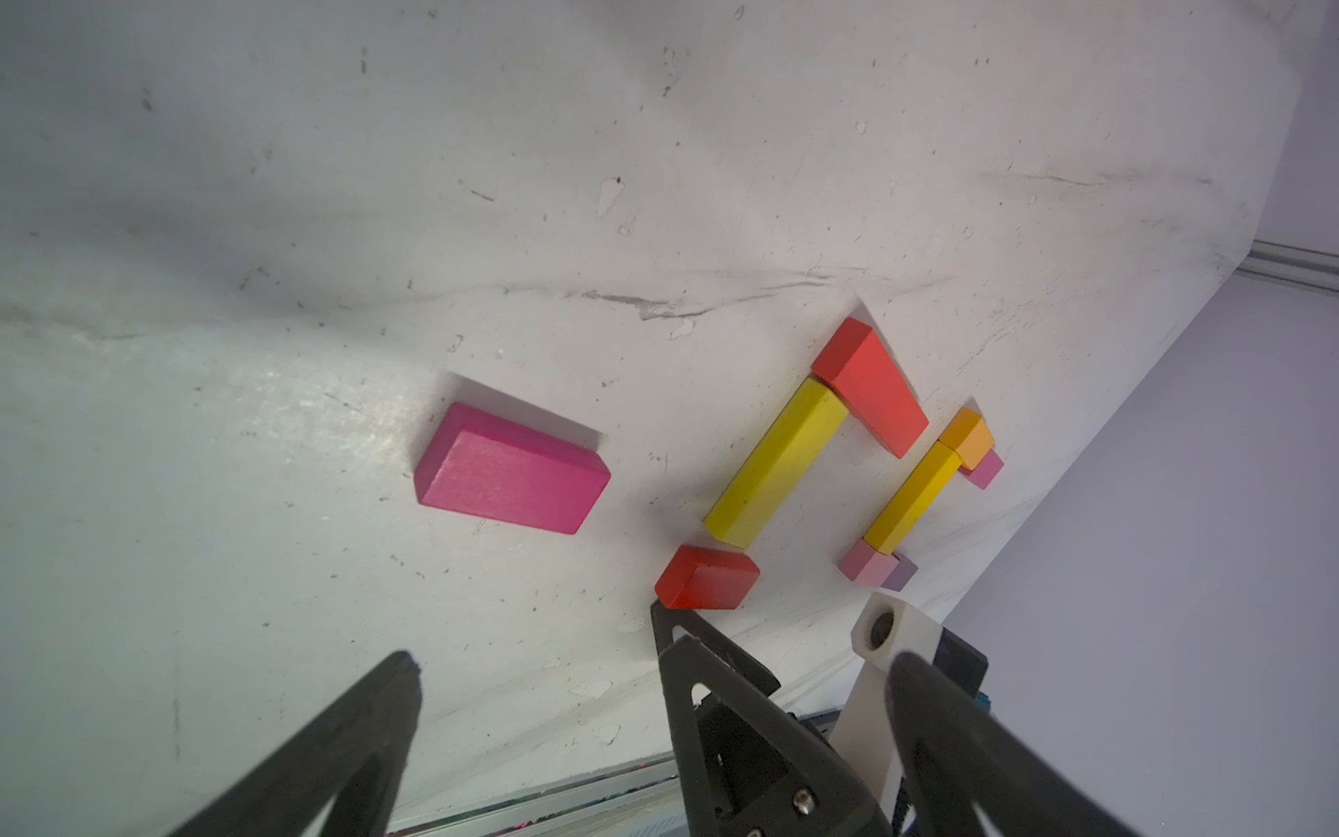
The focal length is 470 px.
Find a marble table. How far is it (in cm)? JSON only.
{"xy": [651, 183], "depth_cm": 14.7}
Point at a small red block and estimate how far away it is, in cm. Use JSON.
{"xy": [707, 578], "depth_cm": 25.0}
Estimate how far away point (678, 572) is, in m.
0.246
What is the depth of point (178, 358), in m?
0.109
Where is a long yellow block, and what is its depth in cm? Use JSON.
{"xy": [775, 460], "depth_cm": 23.1}
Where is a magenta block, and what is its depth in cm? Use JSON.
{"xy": [510, 470], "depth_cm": 15.3}
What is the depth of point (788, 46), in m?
0.148
